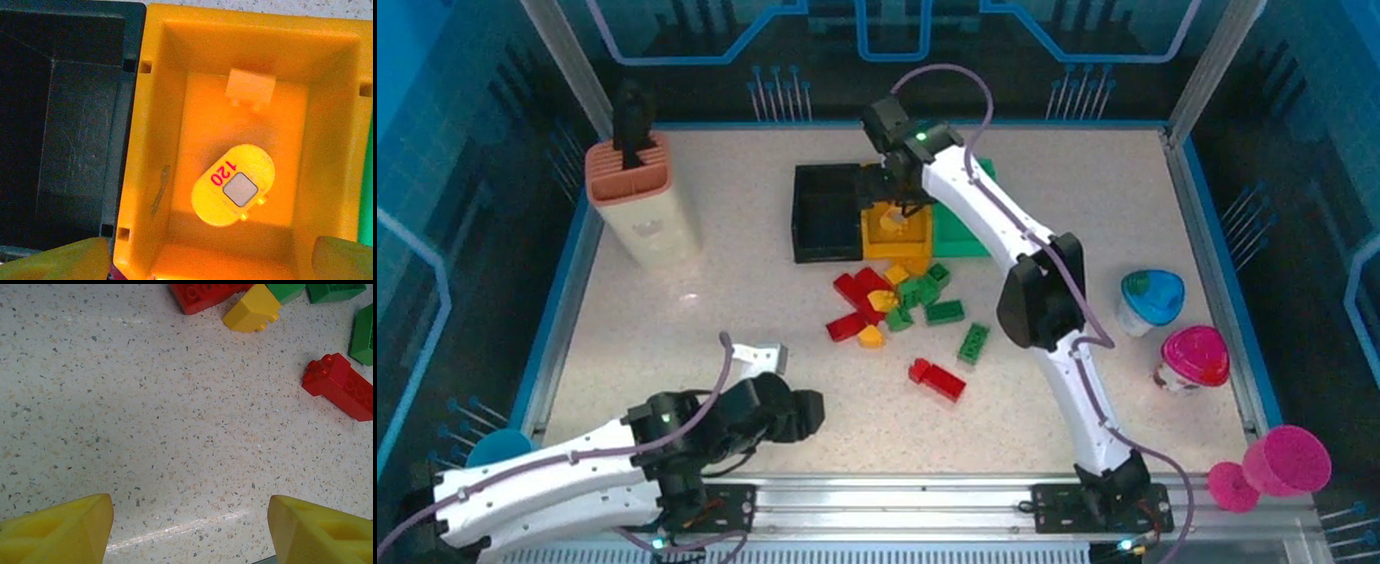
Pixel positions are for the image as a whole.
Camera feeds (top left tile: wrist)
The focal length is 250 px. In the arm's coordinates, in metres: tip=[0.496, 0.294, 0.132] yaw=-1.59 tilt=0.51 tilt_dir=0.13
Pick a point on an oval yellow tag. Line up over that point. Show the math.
Oval yellow tag: pixel (233, 186)
Going straight down, the gripper lands at: (219, 212)
Gap right in the picture ≈ 0.010 m
Gap up in the picture ≈ 0.017 m
Picture right, in the arm's axes = (cos(yaw), sin(yaw)) = (cos(-1.59), sin(-1.59)) = (-0.019, -1.000)
Picture up, in the arm's axes = (-sin(yaw), cos(yaw)) = (1.000, -0.019)
Move = gap right × picture right + gap up × picture up = 0.010 × (-0.019, -1.000) + 0.017 × (1.000, -0.019) = (0.017, -0.010) m
Goal = tip + move = (0.496, 0.294) + (0.017, -0.010) = (0.513, 0.284) m
Distance to move = √(0.017² + (-0.010)²) = 0.01972 m
Lined up to begin with (within 0.02 m)? 0.01972 < 0.02, so yes
